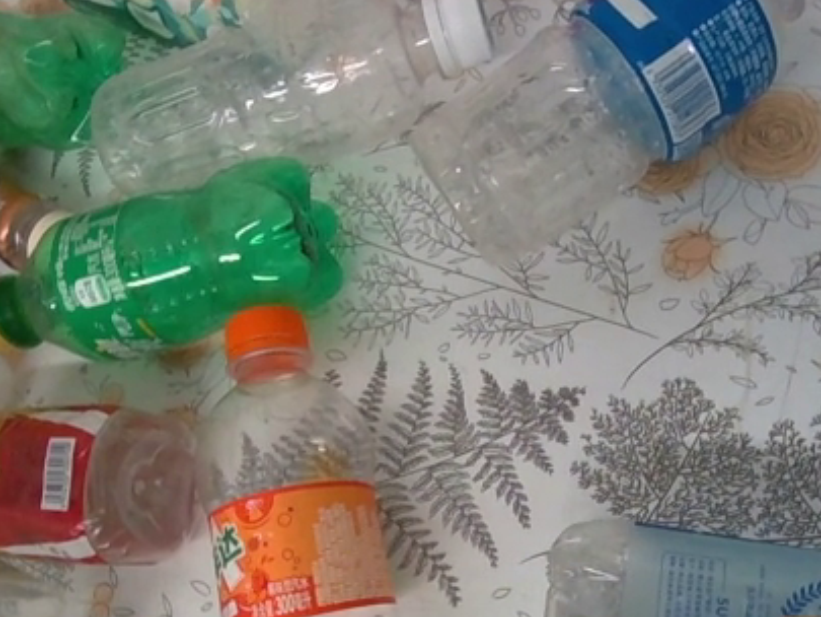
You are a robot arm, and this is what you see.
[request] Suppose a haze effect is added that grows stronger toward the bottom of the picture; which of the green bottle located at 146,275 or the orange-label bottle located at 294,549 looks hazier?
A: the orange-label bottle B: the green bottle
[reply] A: the orange-label bottle
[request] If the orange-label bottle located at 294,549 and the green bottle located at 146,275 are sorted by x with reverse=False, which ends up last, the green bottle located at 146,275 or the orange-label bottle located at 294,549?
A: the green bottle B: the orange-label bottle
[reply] B: the orange-label bottle
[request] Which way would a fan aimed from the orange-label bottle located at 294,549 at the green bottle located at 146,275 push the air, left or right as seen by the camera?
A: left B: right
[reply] A: left
